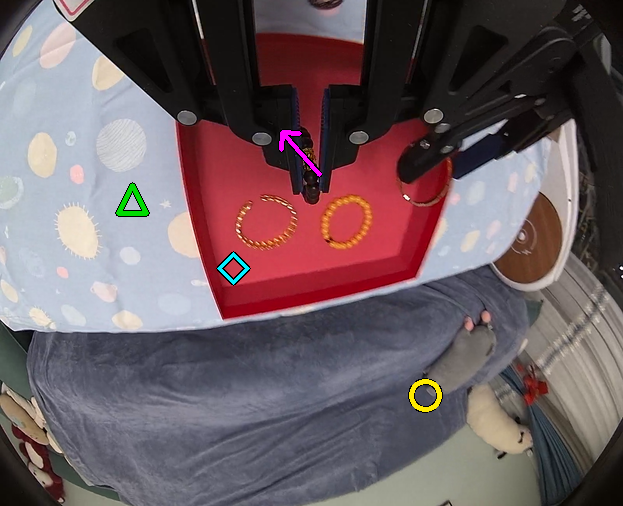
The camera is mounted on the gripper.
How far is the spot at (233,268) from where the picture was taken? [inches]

9.9 in

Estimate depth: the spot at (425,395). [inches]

39.8 in

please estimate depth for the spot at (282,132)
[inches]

3.1 in

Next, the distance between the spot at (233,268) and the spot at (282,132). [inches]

7.8 in

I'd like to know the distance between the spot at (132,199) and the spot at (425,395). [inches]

56.6 in

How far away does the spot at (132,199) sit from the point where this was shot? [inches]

6.7 in

